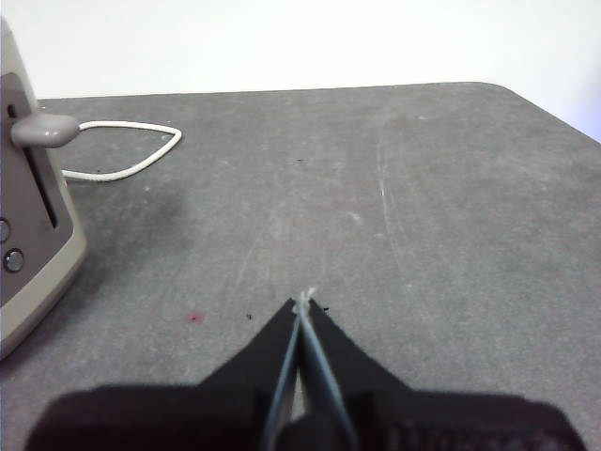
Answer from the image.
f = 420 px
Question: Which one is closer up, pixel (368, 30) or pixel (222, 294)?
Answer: Pixel (222, 294).

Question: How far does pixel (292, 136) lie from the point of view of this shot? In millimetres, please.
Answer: Roughly 548 millimetres.

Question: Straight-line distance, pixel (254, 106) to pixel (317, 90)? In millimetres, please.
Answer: Roughly 125 millimetres.

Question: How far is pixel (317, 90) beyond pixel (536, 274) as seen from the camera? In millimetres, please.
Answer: Roughly 394 millimetres.

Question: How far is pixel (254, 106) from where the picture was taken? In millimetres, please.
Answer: Roughly 651 millimetres.

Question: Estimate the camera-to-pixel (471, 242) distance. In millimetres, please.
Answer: Roughly 355 millimetres.

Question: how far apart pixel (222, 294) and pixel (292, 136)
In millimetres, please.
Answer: Roughly 296 millimetres.

